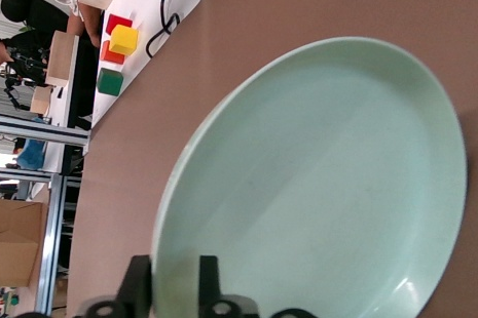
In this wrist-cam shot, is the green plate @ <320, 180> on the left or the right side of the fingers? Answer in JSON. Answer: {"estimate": "right"}
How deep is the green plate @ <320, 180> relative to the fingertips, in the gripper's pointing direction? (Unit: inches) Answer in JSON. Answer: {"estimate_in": 0.9}
